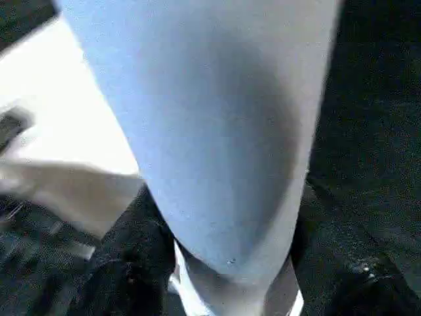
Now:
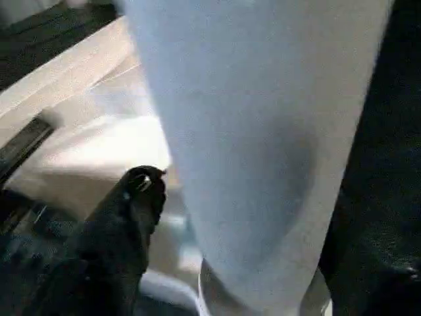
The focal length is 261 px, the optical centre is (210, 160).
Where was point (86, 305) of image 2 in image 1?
on the gripper
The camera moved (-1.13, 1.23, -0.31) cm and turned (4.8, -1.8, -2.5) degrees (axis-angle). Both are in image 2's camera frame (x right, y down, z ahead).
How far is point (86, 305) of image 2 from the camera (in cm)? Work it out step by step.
In image 1: it moves with the camera, so can't triangulate
Depth ≈ 5.7 cm
